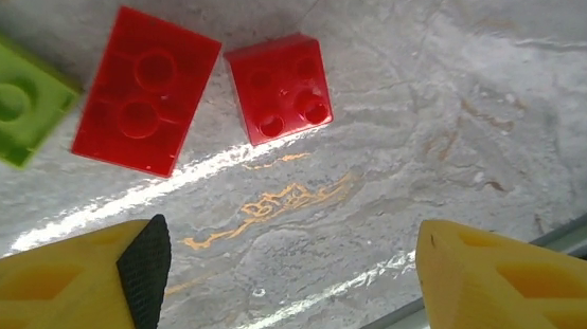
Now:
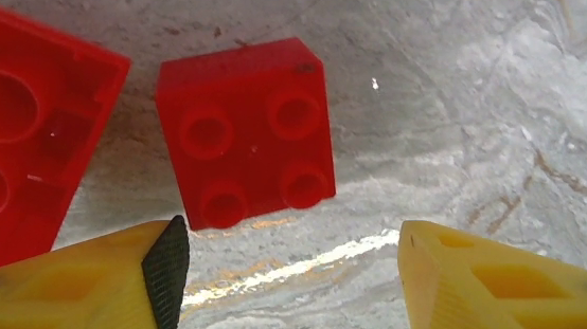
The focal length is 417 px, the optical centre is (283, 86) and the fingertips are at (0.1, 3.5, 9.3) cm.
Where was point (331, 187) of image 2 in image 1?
[331, 113]
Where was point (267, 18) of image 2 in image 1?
[282, 22]
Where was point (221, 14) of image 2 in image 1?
[256, 22]
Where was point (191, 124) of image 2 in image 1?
[251, 78]
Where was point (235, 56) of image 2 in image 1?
[267, 44]
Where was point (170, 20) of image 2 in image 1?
[227, 27]
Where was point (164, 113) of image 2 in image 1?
[235, 75]
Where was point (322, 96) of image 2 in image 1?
[320, 59]
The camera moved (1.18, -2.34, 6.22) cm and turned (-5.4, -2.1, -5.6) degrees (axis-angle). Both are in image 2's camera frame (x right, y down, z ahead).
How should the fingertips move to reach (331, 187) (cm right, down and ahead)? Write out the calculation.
In image 1: (331, 113)
Lens distortion: small
Without the rotation = (331, 113) rotated by (5.4, 2.1, 5.6) degrees = (345, 79)
Disparity in y = 79 - 187 = -108 px
Pixels from centre = 79 - 86 = -7 px
Depth = (focal length * move down - pixels from centre * move ahead) / disparity = (417 * (-2.34) - (-7) * 6.22) / (-108) = (-975.78 - (-43.54)) / (-108) = -932.24 / (-108) = 8.6 cm
Right of the camera = (x - centre x) * depth / focal length = (331 - 283) * 8.6 / 417 = 1.0 cm
Down from the camera = (y - centre y) * depth / focal length = (187 - 86) * 8.6 / 417 = 2.1 cm
From the fingertips = (right, down, depth) - fingertips = (1.0, 2.1, 8.6) - (0.1, 3.5, 9.3) = (0.9, -1.4, -0.7) cm
Is that point where the fingertips would close? maybe
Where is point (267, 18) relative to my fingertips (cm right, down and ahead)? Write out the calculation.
In image 1: (282, 22)
Lens distortion: small
Without the rotation = (282, 22) rotated by (5.4, 2.1, 5.6) degrees = (306, -18)
Disparity in x = 306 - 267 = 39 px
Pixels from centre = 306 - 283 = 23 px
Depth = (focal length * move right - pixels from centre * move ahead) / disparity = (417 * 1.18 - 23 * 6.22) / 39 = (492.06 - 143.06) / 39 = 349 / 39 = 8.9 cm
Right of the camera = (x - centre x) * depth / focal length = (267 - 283) * 8.9 / 417 = -0.3 cm
Down from the camera = (y - centre y) * depth / focal length = (18 - 86) * 8.9 / 417 = -1.5 cm
From the fingertips = (right, down, depth) - fingertips = (-0.3, -1.5, 8.9) - (0.1, 3.5, 9.3) = (-0.4, -5.0, -0.4) cm
Is that point where the fingertips would close? no
